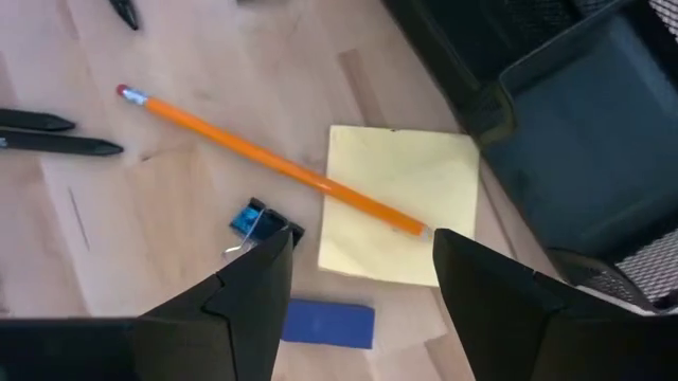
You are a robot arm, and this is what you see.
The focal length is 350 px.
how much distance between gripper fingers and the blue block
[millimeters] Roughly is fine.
81 mm

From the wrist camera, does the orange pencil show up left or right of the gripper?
Right

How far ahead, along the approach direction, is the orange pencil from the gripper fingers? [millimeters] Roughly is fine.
58 mm

